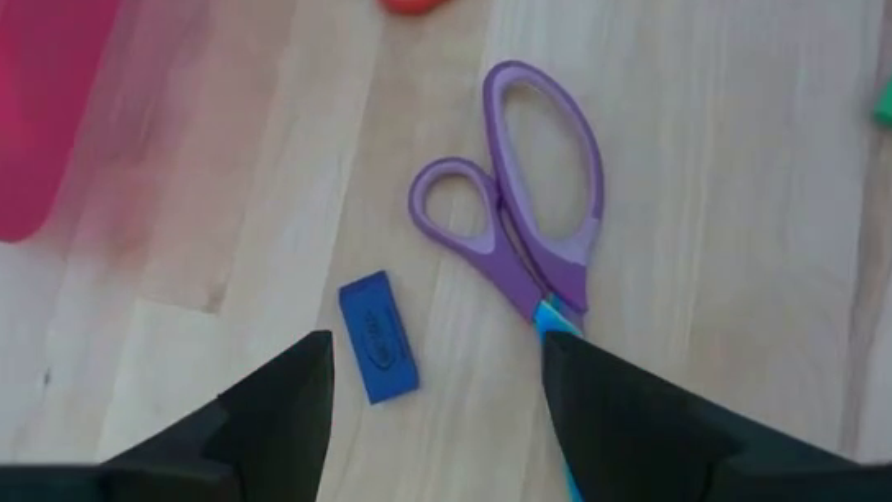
Operator: Would the hand remain short of the blue eraser at column 381, row 340 following a 40 mm forward move along its axis? Answer yes or no.
Robot: yes
Operator: Where does the blue eraser at column 381, row 340 sit laterally compared with the fingertips (mm)?
Robot: 15 mm left
